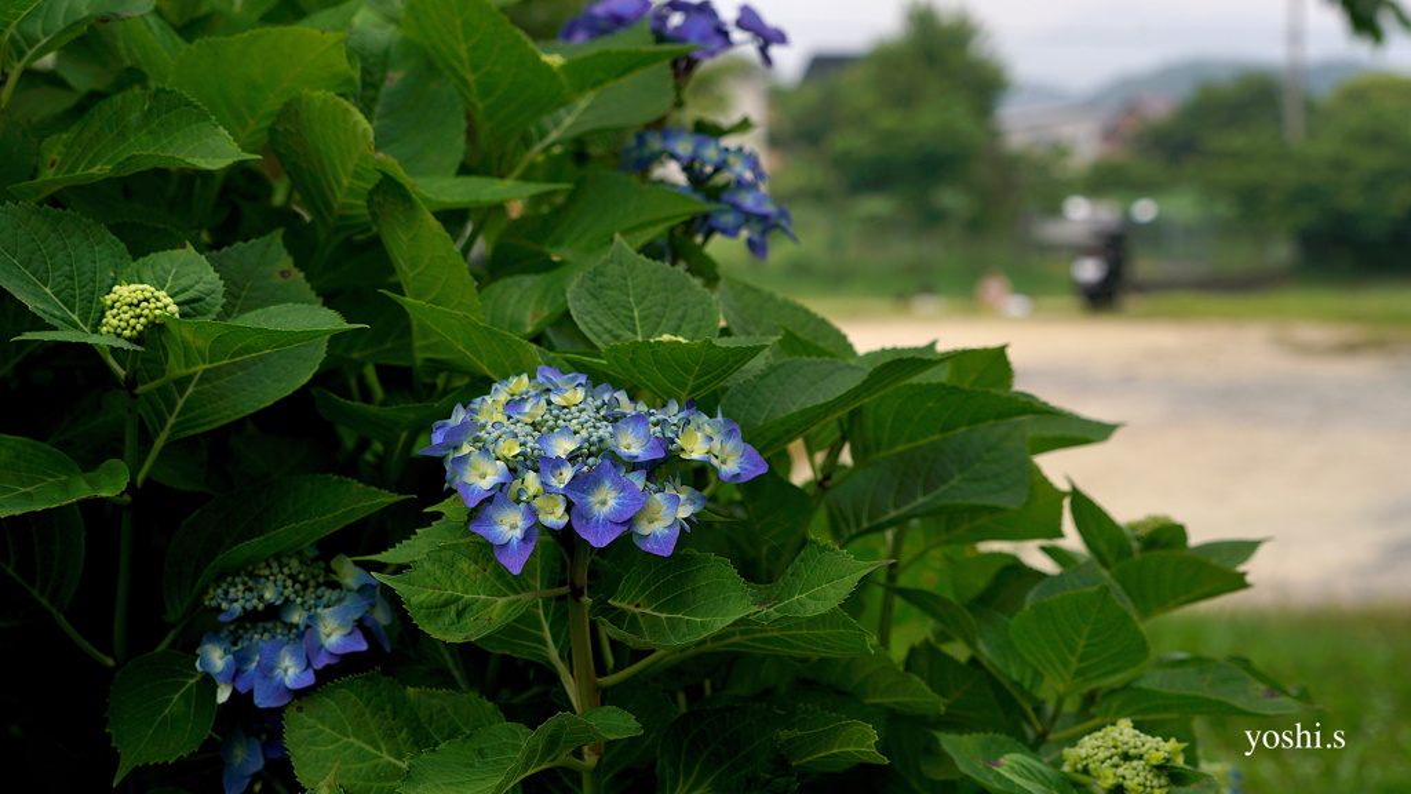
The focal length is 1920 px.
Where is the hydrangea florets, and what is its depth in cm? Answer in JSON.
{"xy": [579, 463], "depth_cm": 73.1}
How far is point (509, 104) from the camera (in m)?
0.970
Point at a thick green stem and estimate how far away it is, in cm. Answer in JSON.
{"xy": [124, 539], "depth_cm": 83.1}
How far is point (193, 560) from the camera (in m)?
0.841
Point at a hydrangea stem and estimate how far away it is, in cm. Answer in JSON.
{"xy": [890, 583], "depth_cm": 96.1}
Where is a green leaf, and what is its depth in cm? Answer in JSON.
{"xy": [259, 528], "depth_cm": 83.6}
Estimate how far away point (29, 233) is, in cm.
78.9
